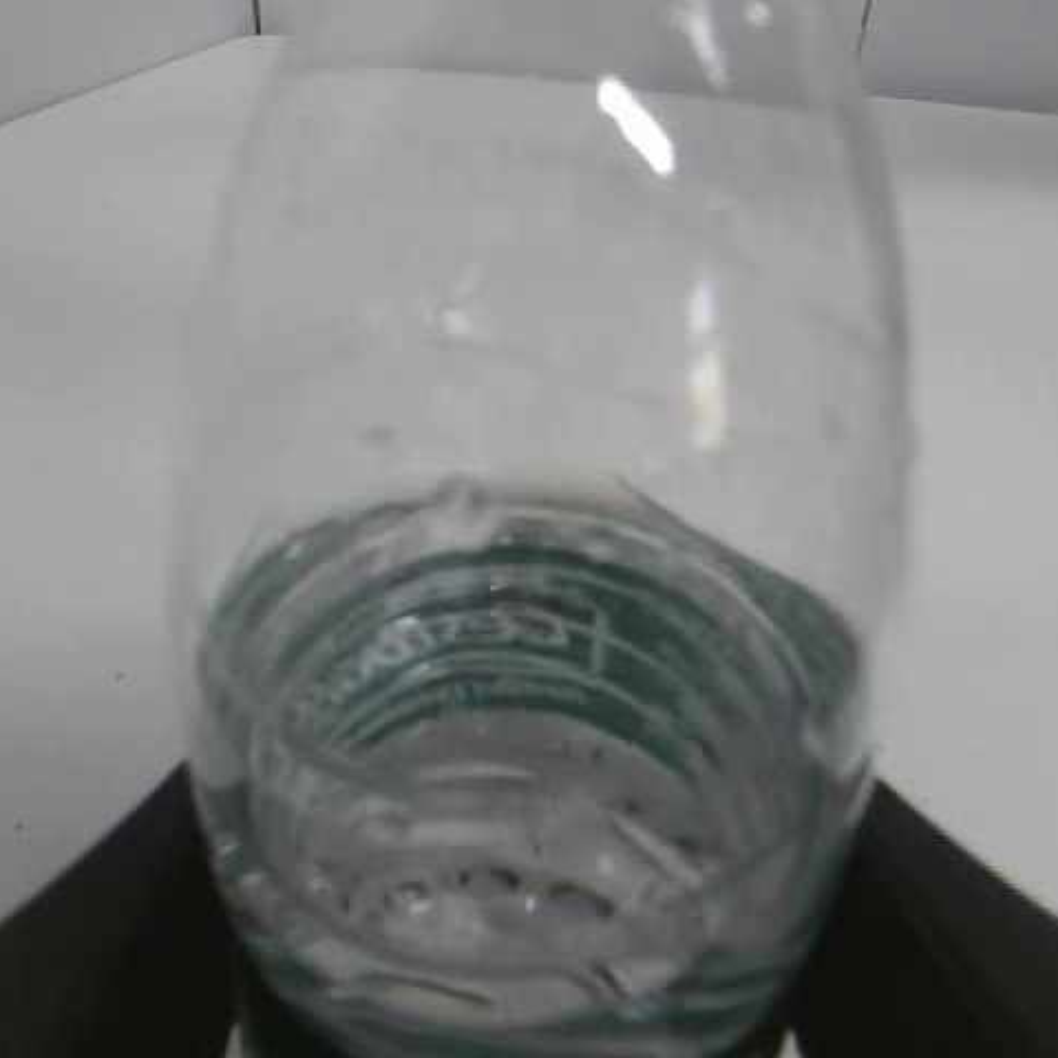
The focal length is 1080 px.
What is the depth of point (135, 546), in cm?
25.3
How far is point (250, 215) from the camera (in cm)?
43.0
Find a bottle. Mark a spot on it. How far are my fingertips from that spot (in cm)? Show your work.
Where the fingertips would meet: at (515, 812), depth ≈ 12.0 cm
Bottle: at (429, 467), depth ≈ 28.9 cm
Ahead = object depth - fingertip depth = 28.9 - 12.0 = 16.9 cm
Right of the fingertips ≈ -1.9 cm
Down from the fingertips ≈ -4.2 cm
Total distance = sqrt(ahead^2 + right^2 + down^2) = sqrt(16.9^2 + (-1.9)^2 + (-4.2)^2) = 17.5 cm
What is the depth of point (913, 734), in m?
0.209
